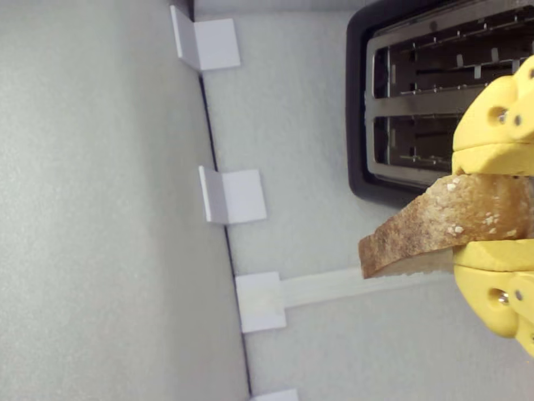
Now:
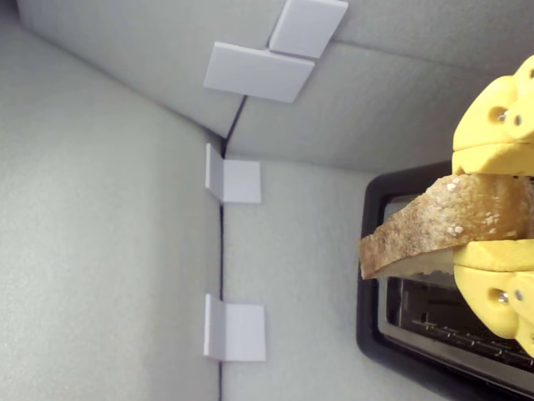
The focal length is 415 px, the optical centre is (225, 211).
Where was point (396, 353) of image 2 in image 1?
[386, 189]
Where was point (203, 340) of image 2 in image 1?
[204, 210]
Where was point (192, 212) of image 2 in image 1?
[170, 88]
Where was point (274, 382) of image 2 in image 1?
[276, 236]
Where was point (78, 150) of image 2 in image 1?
[31, 37]
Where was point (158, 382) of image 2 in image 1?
[167, 250]
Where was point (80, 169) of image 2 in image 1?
[39, 59]
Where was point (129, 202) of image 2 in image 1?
[99, 86]
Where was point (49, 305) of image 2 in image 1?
[45, 198]
